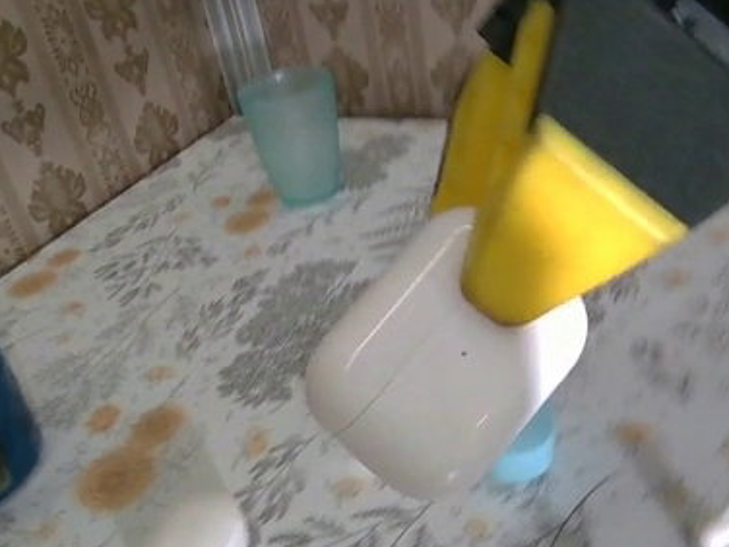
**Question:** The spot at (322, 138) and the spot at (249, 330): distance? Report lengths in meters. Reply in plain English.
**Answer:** About 0.192 meters apart.

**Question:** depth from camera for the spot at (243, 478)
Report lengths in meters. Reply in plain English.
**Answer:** Roughly 0.385 meters from the viewpoint.

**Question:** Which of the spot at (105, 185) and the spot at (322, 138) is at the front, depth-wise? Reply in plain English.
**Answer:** The spot at (322, 138) is closer.

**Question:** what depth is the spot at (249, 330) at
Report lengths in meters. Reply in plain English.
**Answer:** The camera is 0.499 meters from the spot at (249, 330).

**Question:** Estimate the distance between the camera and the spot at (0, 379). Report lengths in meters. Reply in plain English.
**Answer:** That's 0.386 meters.

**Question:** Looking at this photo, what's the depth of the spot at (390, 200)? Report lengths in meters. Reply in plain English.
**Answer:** I'd estimate 0.623 meters.

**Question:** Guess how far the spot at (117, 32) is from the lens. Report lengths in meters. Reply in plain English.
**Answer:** Around 0.732 meters.

